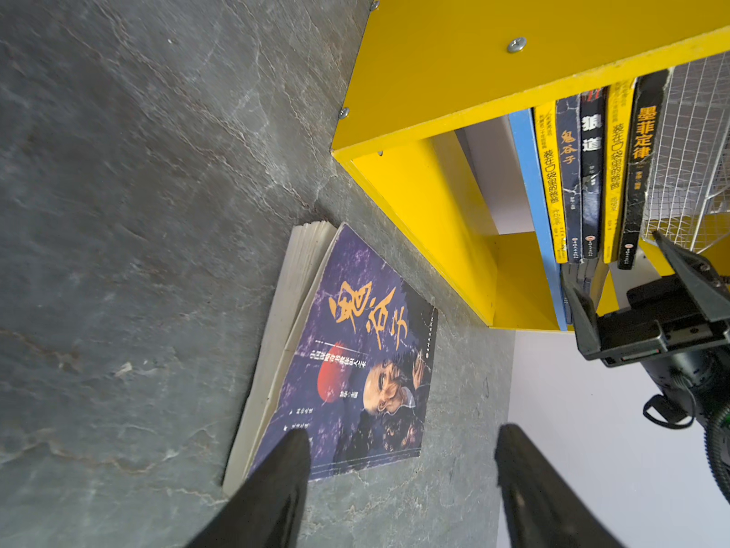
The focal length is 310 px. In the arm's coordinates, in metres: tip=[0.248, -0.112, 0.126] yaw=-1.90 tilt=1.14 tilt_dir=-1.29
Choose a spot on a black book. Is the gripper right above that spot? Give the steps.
Black book: at (649, 92)
Going straight down, the gripper lands at: (185, 393)
Gap right in the image: about 0.126 m
Gap up in the image: about 0.150 m
Image right, in the arm's axes = (cos(yaw), sin(yaw)) = (cos(-1.90), sin(-1.90)) = (-0.323, -0.946)
Image up, in the arm's axes = (-sin(yaw), cos(yaw)) = (0.946, -0.323)
Move = gap right * image right + gap up * image up = 0.126 * (-0.323, -0.946) + 0.150 * (0.946, -0.323) = (0.101, -0.168) m
Target = tip + move = (0.248, -0.112) + (0.101, -0.168) = (0.349, -0.280) m
Length of the move = sqrt(0.101^2 + (-0.168)^2) = 0.196 m
Lined up (within 0.02 m)? 0.196 >= 0.02, so no
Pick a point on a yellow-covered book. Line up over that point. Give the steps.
Yellow-covered book: at (546, 113)
Going straight down, the gripper lands at: (185, 393)
Gap right in the image: about 0.110 m
Gap up in the image: about 0.145 m
Image right, in the arm's axes = (cos(yaw), sin(yaw)) = (cos(-1.90), sin(-1.90)) = (-0.323, -0.946)
Image up, in the arm's axes = (-sin(yaw), cos(yaw)) = (0.946, -0.323)
Move = gap right * image right + gap up * image up = 0.110 * (-0.323, -0.946) + 0.145 * (0.946, -0.323) = (0.102, -0.151) m
Target = tip + move = (0.248, -0.112) + (0.102, -0.151) = (0.350, -0.263) m
Length of the move = sqrt(0.102^2 + (-0.151)^2) = 0.182 m
Lined up to begin with (within 0.02 m)? 0.182 >= 0.02, so no
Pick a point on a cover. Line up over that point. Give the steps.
Cover: at (354, 392)
Going straight down, the gripper lands at: (185, 393)
Gap right in the image: about 0.111 m
Gap up in the image: about -0.024 m
Image right, in the arm's axes = (cos(yaw), sin(yaw)) = (cos(-1.90), sin(-1.90)) = (-0.323, -0.946)
Image up, in the arm's axes = (-sin(yaw), cos(yaw)) = (0.946, -0.323)
Move = gap right * image right + gap up * image up = 0.111 * (-0.323, -0.946) + (-0.024) * (0.946, -0.323) = (-0.059, -0.097) m
Target = tip + move = (0.248, -0.112) + (-0.059, -0.097) = (0.189, -0.209) m
Length of the move = sqrt((-0.059)^2 + (-0.097)^2) = 0.114 m
Lined up to begin with (within 0.02 m)? 0.114 >= 0.02, so no
